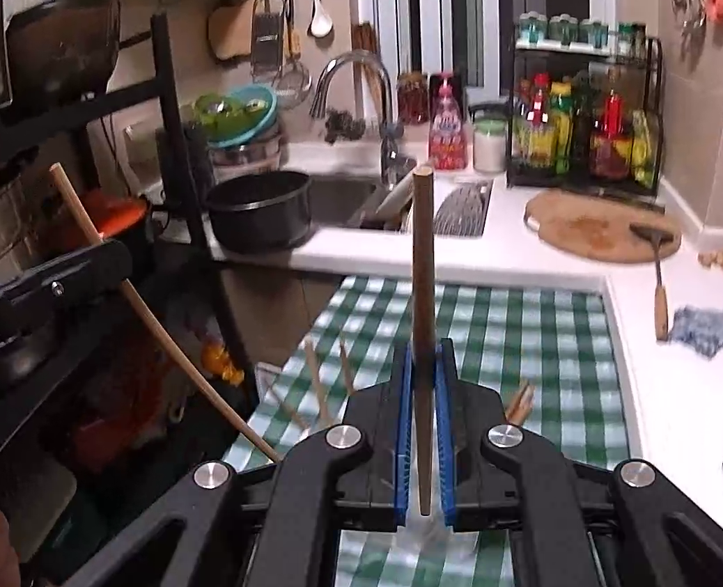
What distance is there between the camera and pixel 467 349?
2.035ft

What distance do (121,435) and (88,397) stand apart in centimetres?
10.5

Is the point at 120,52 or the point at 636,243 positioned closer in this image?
the point at 636,243

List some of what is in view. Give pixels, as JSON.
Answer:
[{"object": "clear holder", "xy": [422, 533]}]

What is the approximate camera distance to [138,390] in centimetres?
82.3

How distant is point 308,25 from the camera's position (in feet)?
3.631

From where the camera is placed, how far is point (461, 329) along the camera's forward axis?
0.661 metres

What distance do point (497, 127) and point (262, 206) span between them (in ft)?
2.280

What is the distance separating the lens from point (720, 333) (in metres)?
0.444

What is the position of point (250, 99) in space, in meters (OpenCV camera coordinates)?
(-0.371, -0.601, 1.233)

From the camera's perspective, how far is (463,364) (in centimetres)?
59.7

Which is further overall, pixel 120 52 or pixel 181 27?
pixel 181 27

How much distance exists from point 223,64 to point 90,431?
1.194 m

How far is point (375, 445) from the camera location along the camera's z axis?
0.277 feet

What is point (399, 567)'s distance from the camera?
0.365m

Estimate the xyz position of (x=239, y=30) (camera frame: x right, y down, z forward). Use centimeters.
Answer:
(-42.7, -83.2, 116.1)

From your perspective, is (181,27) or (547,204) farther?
(181,27)

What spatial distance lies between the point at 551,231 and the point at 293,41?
3.157ft
